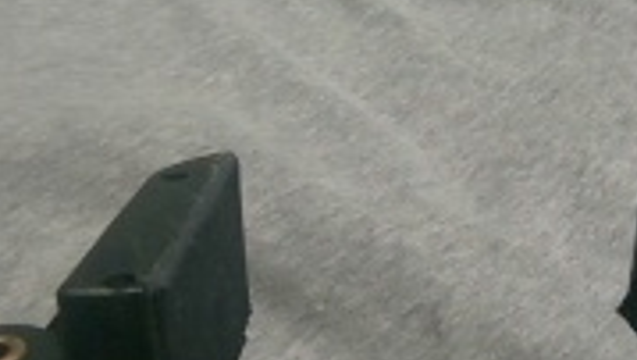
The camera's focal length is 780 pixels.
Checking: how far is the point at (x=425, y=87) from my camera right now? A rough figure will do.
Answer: approximately 0.24 m
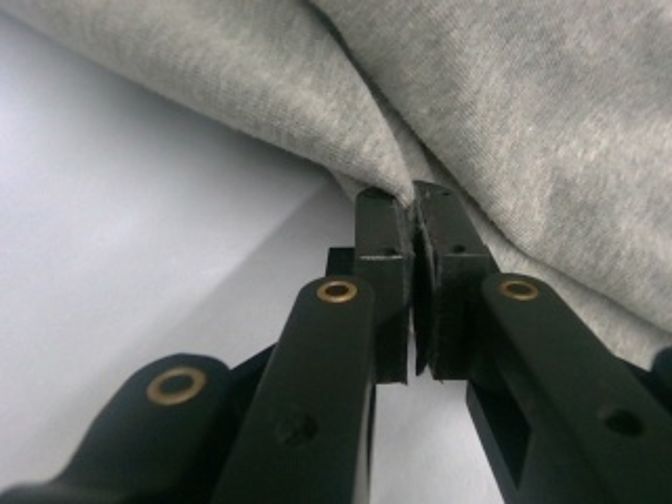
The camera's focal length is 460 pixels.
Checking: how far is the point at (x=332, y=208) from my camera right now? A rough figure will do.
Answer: approximately 0.11 m
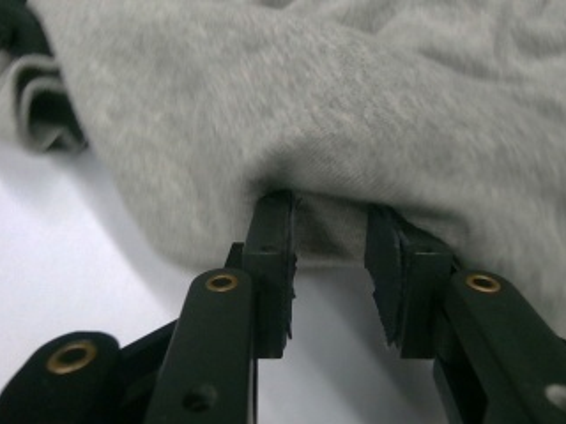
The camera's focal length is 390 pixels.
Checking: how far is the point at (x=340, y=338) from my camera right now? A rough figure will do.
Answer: approximately 0.14 m
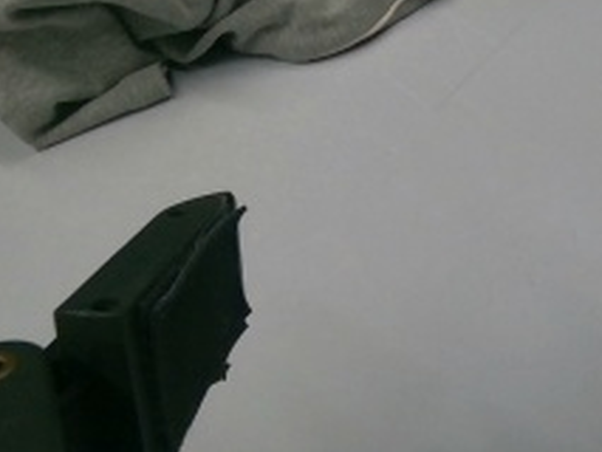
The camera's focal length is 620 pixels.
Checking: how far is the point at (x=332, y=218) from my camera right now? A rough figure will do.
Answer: approximately 0.21 m
